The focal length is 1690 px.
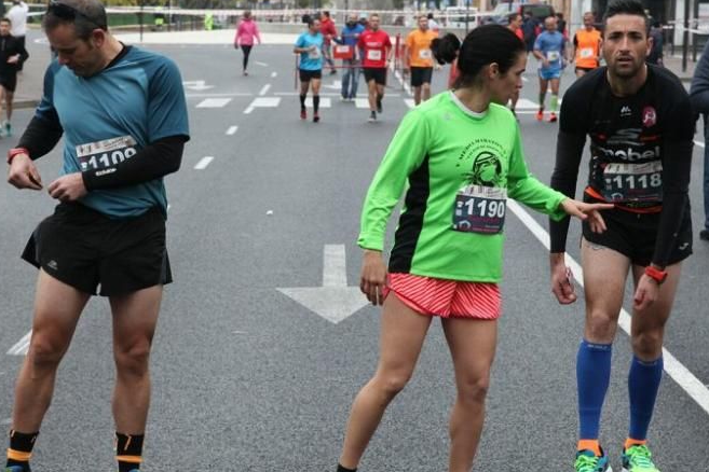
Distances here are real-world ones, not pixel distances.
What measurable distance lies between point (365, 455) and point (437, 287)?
4.54 feet

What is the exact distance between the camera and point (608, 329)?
6.05 metres

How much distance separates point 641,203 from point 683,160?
0.23 metres

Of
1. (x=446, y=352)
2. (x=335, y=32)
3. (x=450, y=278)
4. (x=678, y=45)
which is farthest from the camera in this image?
(x=678, y=45)

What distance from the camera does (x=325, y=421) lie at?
719 centimetres

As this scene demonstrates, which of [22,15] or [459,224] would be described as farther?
[22,15]

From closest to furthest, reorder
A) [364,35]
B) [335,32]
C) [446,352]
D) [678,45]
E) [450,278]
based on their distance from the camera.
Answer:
[450,278] → [446,352] → [364,35] → [335,32] → [678,45]

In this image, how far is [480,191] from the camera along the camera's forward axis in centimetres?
546

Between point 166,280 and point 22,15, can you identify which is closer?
point 166,280

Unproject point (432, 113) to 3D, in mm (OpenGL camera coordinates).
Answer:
(247, 390, -5389)

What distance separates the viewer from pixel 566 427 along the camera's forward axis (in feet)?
23.3

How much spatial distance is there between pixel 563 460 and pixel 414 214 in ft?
5.00

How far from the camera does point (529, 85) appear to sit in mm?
43187

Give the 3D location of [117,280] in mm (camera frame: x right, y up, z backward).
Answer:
(-791, -149, -5658)

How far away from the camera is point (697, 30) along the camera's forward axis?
173 feet

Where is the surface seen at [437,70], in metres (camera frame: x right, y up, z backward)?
(2.45, 4.88, -49.89)

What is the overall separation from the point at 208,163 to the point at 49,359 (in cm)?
1526

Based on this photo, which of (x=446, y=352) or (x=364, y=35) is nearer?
(x=446, y=352)

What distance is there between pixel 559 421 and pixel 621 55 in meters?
1.98

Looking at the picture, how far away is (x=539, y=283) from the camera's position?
447 inches

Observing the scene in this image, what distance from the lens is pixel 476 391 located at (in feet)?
18.0

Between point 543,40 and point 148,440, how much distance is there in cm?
2249

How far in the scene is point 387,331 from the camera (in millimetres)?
5474
